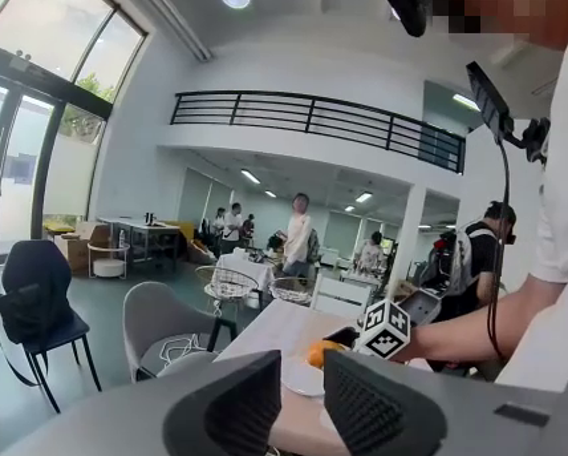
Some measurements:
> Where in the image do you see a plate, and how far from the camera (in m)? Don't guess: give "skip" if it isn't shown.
301,380, 0.4m
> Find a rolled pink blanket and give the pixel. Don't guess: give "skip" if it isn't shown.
skip
